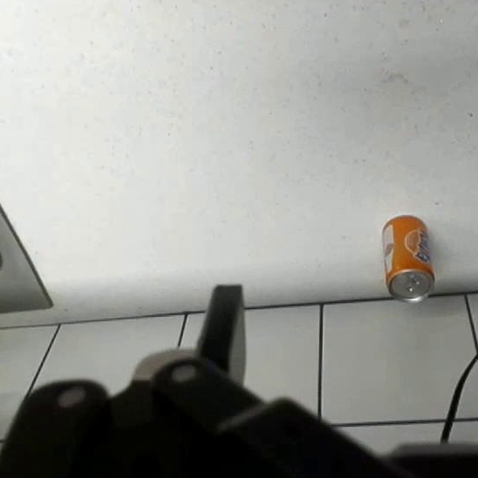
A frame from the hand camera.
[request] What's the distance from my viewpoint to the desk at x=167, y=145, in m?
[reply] Around 0.755 m.
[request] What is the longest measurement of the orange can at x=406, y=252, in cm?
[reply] 10.6 cm.
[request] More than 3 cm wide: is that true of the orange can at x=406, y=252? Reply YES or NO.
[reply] YES
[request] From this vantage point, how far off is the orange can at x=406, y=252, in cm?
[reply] Depth: 75.0 cm.
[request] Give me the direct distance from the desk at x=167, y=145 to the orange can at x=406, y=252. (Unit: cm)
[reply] Just about 30.8 cm.
